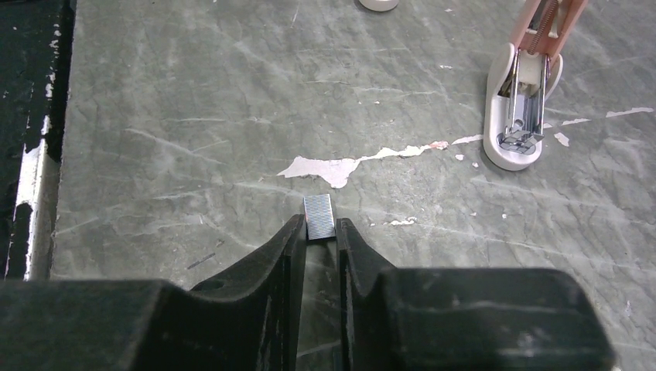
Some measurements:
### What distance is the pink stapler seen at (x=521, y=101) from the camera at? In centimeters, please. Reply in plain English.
In this image, the depth of the pink stapler seen at (x=521, y=101) is roughly 16.7 cm.

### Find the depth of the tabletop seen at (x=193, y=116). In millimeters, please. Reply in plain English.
Along the camera's viewing axis, the tabletop seen at (x=193, y=116) is 174 mm out.

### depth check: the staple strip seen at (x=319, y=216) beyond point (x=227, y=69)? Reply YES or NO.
NO

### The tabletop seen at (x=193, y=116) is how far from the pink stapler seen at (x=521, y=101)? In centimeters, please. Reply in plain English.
distance from the pink stapler seen at (x=521, y=101) to the tabletop seen at (x=193, y=116) is roughly 16.7 cm

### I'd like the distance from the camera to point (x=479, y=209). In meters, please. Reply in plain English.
The range from the camera to point (x=479, y=209) is 0.162 m.

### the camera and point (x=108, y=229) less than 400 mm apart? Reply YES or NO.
YES

